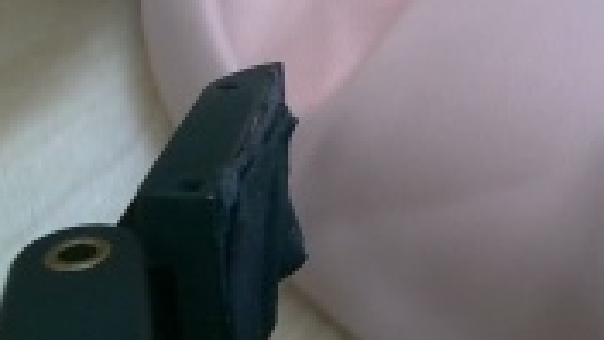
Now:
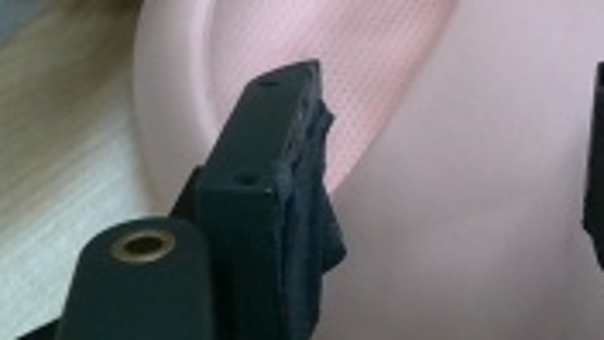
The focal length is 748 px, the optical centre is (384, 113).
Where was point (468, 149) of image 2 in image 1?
[465, 58]
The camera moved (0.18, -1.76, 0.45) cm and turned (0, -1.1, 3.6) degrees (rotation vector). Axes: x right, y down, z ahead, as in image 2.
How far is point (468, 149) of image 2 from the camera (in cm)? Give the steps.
In image 1: (465, 58)
Lens distortion: small
Corrected for the turn = (465, 58) rotated by (0, 1.1, -3.6) degrees = (476, 52)
Parallax in y = 52 - 149 = -97 px
Pixels from centre = 52 - 113 = -61 px
Depth = (focal length · move down - pixels from centre · move ahead) / parallax = (748 · (-1.76) - (-61) · 0.45) / (-97) = (-1316.48 - (-27.45)) / (-97) = -1289.03 / (-97) = 13.3 cm
